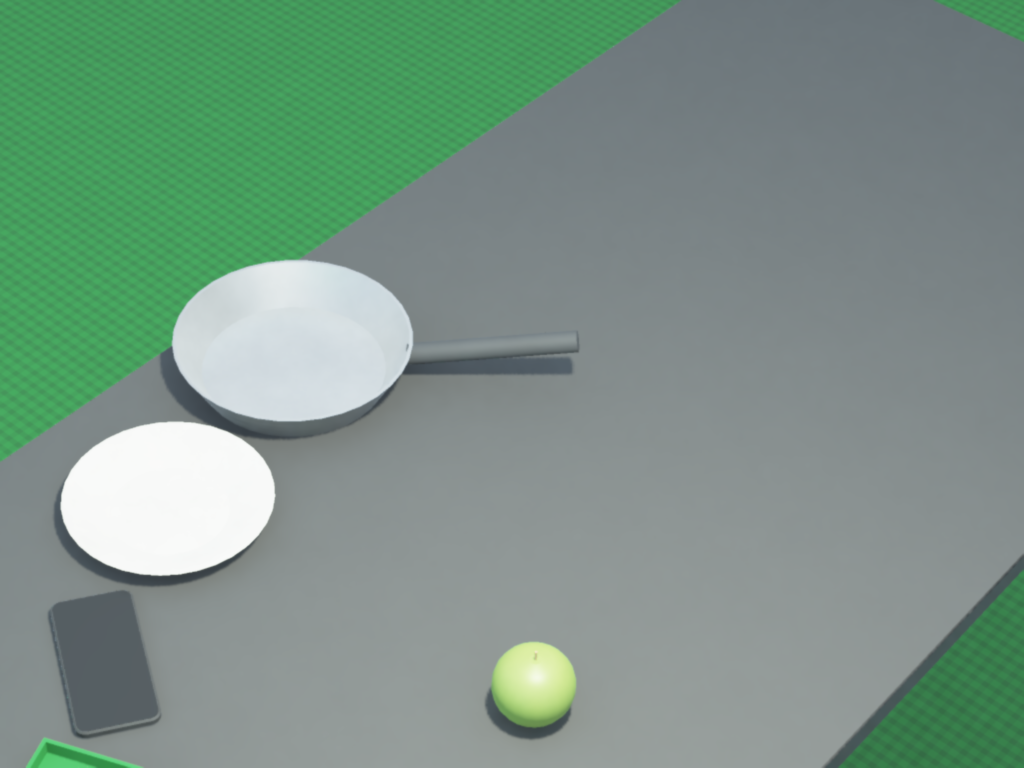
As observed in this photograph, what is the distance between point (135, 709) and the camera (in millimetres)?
1980

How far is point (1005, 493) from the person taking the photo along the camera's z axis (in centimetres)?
222.7

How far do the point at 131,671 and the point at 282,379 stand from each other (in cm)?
40.0

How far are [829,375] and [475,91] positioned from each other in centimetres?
190.7

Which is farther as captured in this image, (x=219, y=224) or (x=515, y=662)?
(x=219, y=224)

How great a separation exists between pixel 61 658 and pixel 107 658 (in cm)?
4.1

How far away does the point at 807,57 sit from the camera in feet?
9.03

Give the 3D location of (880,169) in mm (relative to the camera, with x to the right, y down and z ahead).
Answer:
(420, -245, 2596)

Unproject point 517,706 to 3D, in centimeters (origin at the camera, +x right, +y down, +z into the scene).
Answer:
(0.5, 27.7, 195.4)

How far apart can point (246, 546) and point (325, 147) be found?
6.379 ft

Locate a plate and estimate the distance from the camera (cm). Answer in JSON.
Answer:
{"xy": [167, 498], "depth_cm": 217.1}

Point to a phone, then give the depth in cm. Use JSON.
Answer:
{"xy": [105, 664], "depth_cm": 201.5}

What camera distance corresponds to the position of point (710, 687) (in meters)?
2.03

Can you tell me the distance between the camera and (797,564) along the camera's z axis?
2.15 m

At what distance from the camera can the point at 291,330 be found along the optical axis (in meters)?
2.35

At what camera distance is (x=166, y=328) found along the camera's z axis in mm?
3633

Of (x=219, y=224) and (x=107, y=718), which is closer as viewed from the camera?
(x=107, y=718)

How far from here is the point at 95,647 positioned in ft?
6.66

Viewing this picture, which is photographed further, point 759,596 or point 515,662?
point 759,596
